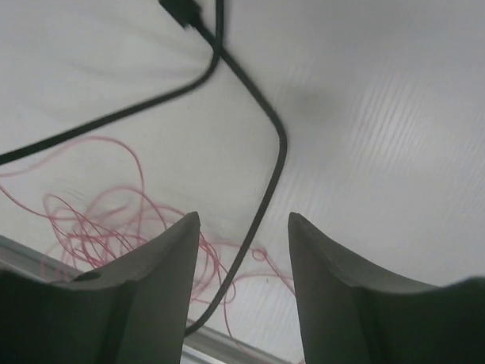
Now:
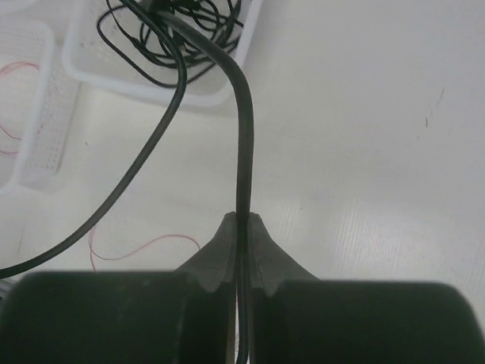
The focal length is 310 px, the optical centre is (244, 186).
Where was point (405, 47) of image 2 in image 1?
out of view
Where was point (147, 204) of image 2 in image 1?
[48, 82]
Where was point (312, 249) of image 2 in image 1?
[319, 168]
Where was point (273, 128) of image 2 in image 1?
out of view
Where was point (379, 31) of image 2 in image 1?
out of view
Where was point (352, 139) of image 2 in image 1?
out of view
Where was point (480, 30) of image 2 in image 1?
out of view
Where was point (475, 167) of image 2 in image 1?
out of view
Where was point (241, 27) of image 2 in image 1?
out of view
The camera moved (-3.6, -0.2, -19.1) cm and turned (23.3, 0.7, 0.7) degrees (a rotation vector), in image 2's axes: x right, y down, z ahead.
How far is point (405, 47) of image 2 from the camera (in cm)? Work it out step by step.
Match in image 1: out of view, so can't triangulate
Depth ≈ 42.1 cm
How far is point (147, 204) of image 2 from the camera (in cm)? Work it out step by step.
Match in image 1: (48, 82)
Lens distortion: small
With the camera's turn undone = (48, 82) rotated by (-23.3, -0.7, -0.7) degrees = (52, 214)
Shift in x = 52 - 147 = -95 px
Pixels from centre = 52 - 244 = -192 px
Depth = (focal length · move right - pixels from centre · move ahead) / shift = (310 · (-3.6) - (-192) · (-19.1)) / (-95) = (-1116 - 3667.2) / (-95) = -4783.2 / (-95) = 50.3 cm
